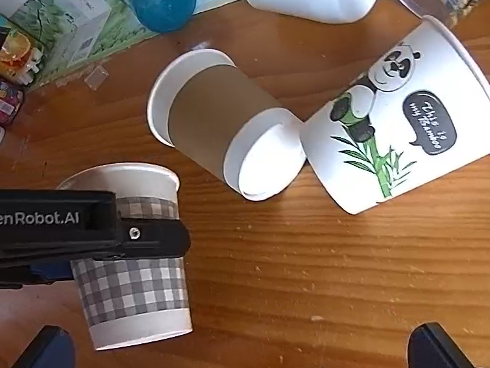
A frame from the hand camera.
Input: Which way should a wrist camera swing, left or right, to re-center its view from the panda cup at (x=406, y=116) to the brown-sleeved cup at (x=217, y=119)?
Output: left
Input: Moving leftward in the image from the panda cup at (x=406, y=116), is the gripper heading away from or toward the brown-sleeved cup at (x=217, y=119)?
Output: toward
